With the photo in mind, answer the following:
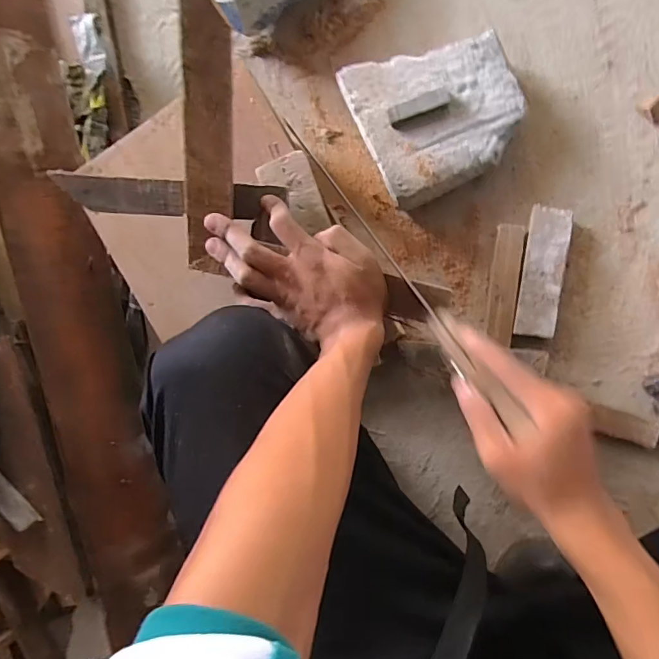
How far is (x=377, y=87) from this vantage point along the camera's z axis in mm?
619

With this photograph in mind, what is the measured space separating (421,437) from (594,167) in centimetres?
44.3

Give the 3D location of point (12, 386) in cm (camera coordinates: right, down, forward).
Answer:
(-42.8, 8.0, 66.0)

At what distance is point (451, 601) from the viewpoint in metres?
0.369

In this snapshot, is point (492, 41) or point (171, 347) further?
point (492, 41)

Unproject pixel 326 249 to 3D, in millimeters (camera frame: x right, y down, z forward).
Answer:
(-1, -65, 394)

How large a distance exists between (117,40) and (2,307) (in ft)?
1.446

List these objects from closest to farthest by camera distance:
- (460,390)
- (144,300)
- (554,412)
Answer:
(554,412)
(460,390)
(144,300)

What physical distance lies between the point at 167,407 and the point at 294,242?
0.543 feet

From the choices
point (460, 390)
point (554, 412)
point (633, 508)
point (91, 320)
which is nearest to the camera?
point (554, 412)

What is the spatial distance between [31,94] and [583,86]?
2.578 ft

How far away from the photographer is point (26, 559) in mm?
634

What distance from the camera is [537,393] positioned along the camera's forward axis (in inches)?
11.99

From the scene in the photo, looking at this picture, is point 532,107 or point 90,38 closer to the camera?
point 532,107

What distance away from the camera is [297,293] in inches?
15.86

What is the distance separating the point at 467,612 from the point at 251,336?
28.3 centimetres

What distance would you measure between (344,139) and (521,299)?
343 mm

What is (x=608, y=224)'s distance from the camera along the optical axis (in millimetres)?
617

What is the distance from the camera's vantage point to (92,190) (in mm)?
440

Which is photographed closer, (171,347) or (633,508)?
(171,347)

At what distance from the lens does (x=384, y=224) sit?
67.7 cm

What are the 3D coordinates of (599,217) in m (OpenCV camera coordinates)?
(0.369, -0.152, 0.619)

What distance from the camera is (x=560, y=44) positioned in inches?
25.08
